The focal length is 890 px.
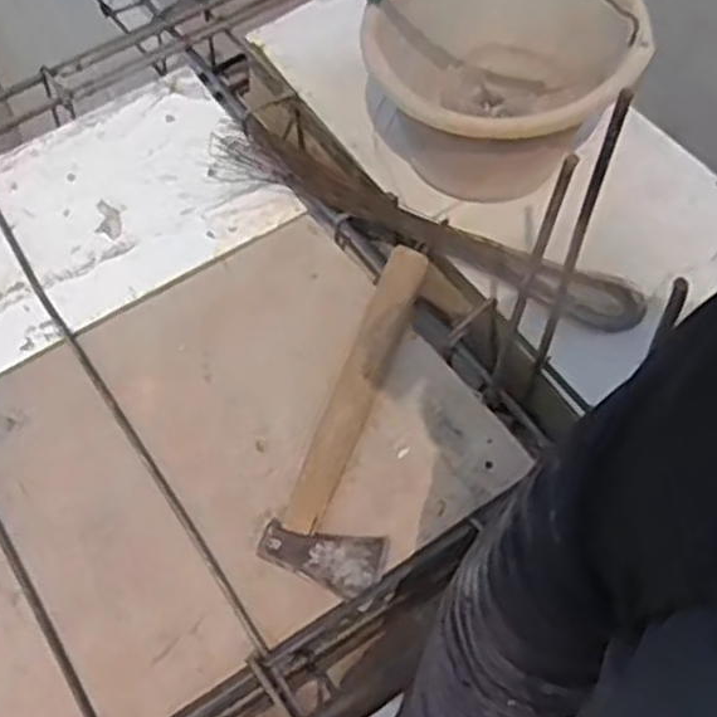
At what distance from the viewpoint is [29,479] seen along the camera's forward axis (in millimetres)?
744

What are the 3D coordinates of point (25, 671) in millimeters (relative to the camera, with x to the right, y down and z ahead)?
(-254, 239, 660)

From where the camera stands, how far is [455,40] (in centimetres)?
95.6

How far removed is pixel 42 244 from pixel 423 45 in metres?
0.444

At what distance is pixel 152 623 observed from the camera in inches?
26.73

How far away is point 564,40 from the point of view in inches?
36.77

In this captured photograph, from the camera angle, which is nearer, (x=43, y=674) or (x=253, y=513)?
(x=43, y=674)

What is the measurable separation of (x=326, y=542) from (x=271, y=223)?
34.8 centimetres

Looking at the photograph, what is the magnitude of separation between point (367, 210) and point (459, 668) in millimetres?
548

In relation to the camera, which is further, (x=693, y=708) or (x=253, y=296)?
(x=253, y=296)

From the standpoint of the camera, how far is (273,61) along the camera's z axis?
1048mm

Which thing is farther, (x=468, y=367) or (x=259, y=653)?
(x=468, y=367)

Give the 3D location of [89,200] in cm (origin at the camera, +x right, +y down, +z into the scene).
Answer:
(-28.3, -16.7, 91.6)

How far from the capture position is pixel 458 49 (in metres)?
0.964

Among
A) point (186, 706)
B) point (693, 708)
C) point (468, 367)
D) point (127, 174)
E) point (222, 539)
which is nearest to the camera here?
point (693, 708)

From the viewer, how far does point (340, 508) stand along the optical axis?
0.734m

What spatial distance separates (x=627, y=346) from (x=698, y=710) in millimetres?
613

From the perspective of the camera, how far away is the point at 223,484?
2.453ft

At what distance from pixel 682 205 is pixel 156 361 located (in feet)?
1.782

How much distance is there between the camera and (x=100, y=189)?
0.925 metres

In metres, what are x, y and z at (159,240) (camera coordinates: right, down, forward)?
(-0.203, -0.120, 0.890)

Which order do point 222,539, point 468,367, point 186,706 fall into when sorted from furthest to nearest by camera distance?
point 468,367, point 222,539, point 186,706

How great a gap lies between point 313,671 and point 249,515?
148mm
